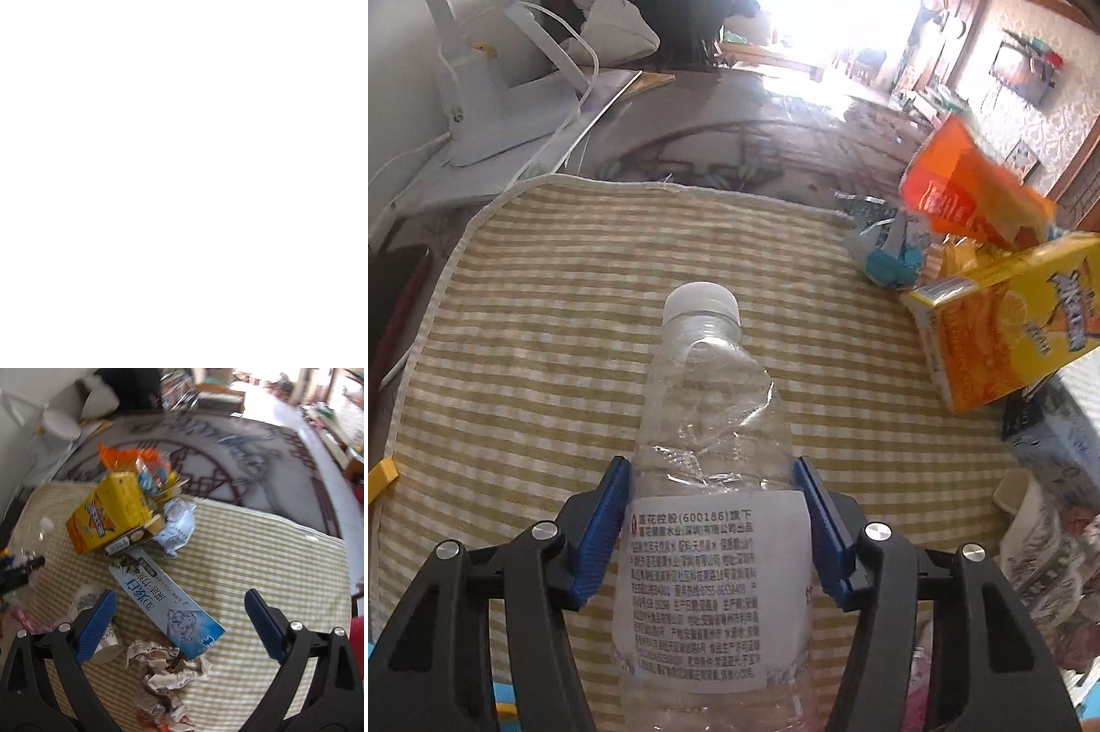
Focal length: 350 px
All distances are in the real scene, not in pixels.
Distance between the point at <520, 225> and the point at <457, 495> please 6.5 inches
So which is further, the point at <768, 177> or the point at <562, 225>? the point at <768, 177>
How far does the point at <462, 210> lie from the point of view of this shot? 7.3 inches
Checking: how far is the point at <520, 225> from my camera right now? 7.0 inches
Which one is farther, camera-wise: the point at <919, 365> or the point at <457, 495>? the point at <919, 365>
